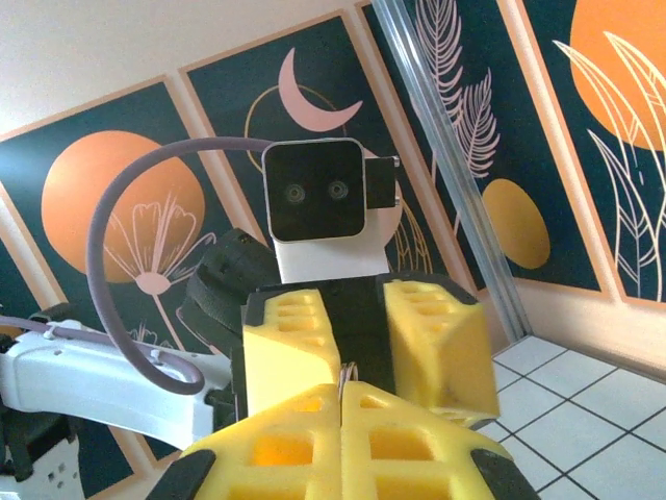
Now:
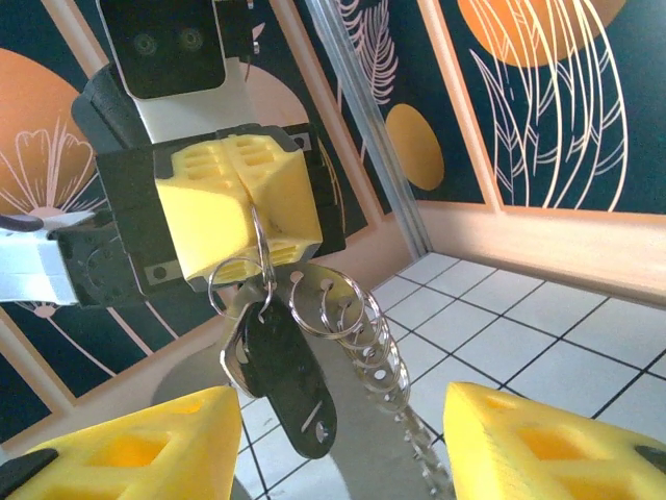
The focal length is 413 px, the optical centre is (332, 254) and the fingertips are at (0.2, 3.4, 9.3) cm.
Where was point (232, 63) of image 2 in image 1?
[372, 212]
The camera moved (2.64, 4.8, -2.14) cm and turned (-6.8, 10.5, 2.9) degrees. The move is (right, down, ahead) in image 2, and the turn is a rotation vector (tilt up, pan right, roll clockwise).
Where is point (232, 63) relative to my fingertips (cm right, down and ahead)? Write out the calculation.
Match in image 1: (372, 212)
Lens distortion: small
Corrected for the turn = (372, 212) rotated by (6.8, -10.5, -2.9) degrees = (293, 161)
Shift in y = 161 − 63 = 98 px
Pixels from centre = 161 − 254 = -93 px
Depth = (focal length × move down − pixels from centre × move ahead) ÷ shift = (413 × 4.8 − (-93) × (-2.14)) ÷ 98 = (1982.4 − 199.02) ÷ 98 = 1783.38 ÷ 98 = 18.2 cm
Right of the camera = (x − centre x) × depth ÷ focal length = (232 − 332) × 18.2 ÷ 413 = -4.4 cm
Down from the camera = (y − centre y) × depth ÷ focal length = (63 − 254) × 18.2 ÷ 413 = -8.4 cm
Offset = (right, down, depth) − fingertips = (-4.4, -8.4, 18.2) − (0.2, 3.4, 9.3) = (-4.6, -11.8, 8.9) cm
Would the fingertips close on that exact spot? no
